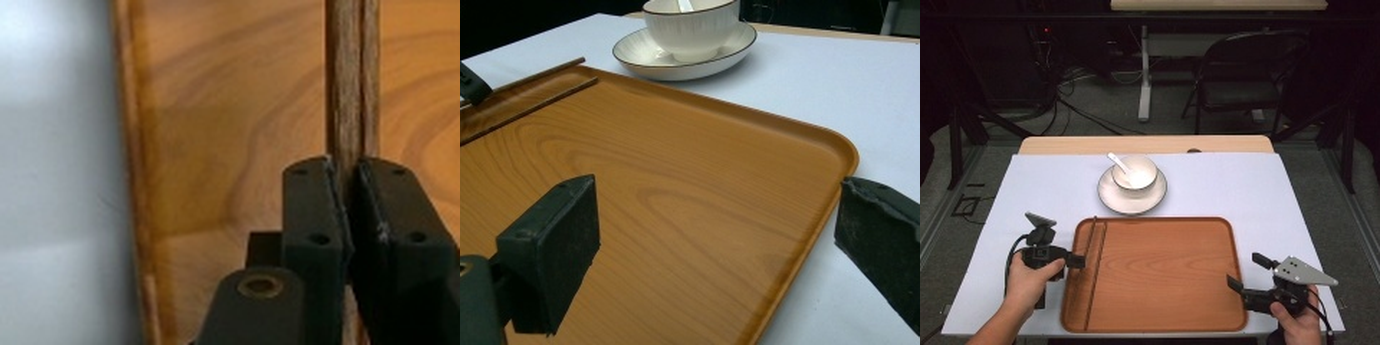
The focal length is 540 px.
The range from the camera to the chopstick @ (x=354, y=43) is 95 mm.
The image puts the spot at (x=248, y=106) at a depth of 124 mm.
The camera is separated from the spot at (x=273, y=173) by 128 mm.
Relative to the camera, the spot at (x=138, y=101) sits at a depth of 112 mm.
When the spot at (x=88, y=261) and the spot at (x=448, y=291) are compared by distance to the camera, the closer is the spot at (x=448, y=291).
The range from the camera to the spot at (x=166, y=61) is 114 mm.
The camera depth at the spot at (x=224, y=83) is 120 mm.
